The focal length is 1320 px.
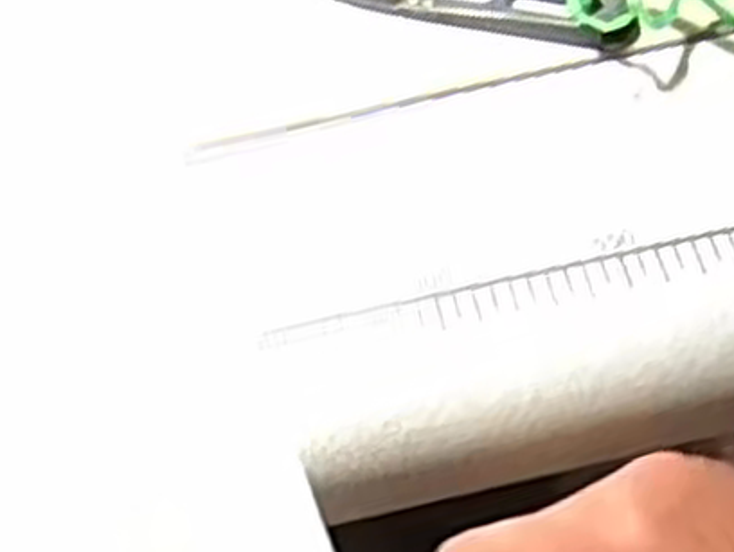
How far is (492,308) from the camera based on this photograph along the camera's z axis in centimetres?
34.5

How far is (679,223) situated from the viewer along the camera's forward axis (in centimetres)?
35.2

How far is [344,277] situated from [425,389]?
3.8cm

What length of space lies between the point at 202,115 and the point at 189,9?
4.2 centimetres

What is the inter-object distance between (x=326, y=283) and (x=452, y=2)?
0.102 m

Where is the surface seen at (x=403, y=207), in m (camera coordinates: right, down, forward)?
(0.010, -0.018, 0.362)

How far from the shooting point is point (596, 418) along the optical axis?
0.339 meters

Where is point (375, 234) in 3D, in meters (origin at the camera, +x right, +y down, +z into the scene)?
(0.002, -0.011, 0.359)

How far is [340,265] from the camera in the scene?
1.165 ft

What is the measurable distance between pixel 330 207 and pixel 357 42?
58 mm

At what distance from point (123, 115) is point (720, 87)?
0.170 meters

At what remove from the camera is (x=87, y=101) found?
0.384 metres

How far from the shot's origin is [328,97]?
0.385m

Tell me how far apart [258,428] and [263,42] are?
126 millimetres

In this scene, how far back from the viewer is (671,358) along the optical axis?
34.0 centimetres

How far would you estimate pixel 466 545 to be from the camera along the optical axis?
281 mm

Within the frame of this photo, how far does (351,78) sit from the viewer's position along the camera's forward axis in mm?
389

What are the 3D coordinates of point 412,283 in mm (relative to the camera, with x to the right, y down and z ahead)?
(12, 2, 348)
